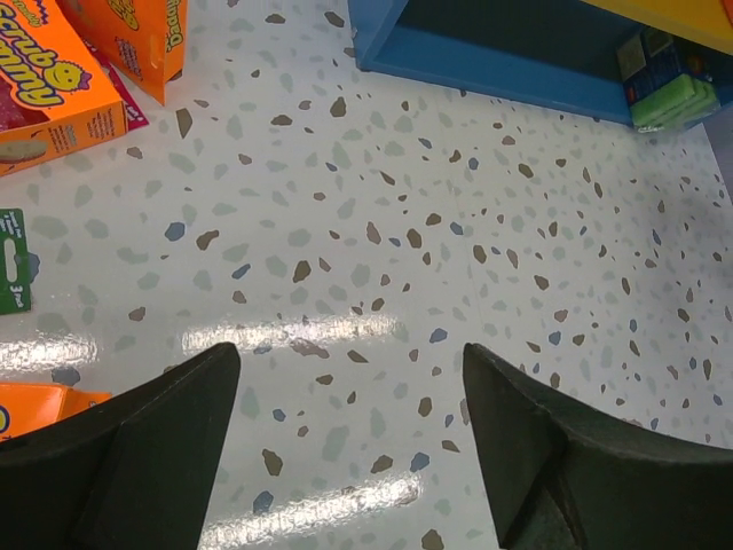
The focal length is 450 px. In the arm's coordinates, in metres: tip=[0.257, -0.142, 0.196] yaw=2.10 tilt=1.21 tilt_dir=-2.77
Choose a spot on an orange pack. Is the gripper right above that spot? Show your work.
Orange pack: at (62, 108)
Spot straight below the gripper: (255, 394)
Offset right in the image ~ -0.138 m
Offset up in the image ~ 0.161 m
Image right, in the arm's axes = (cos(yaw), sin(yaw)) = (cos(2.10), sin(2.10)) = (-0.505, 0.863)
Image up, in the arm's axes = (-sin(yaw), cos(yaw)) = (-0.863, -0.505)
Move = offset right * image right + offset up * image up = -0.138 * (-0.505, 0.863) + 0.161 * (-0.863, -0.505) = (-0.069, -0.200) m
New position = tip + move = (0.257, -0.142) + (-0.069, -0.200) = (0.188, -0.342) m
Length of the move = sqrt((-0.069)**2 + (-0.200)**2) = 0.212 m
Lined up (within 0.02 m)? 0.212 >= 0.02, so no
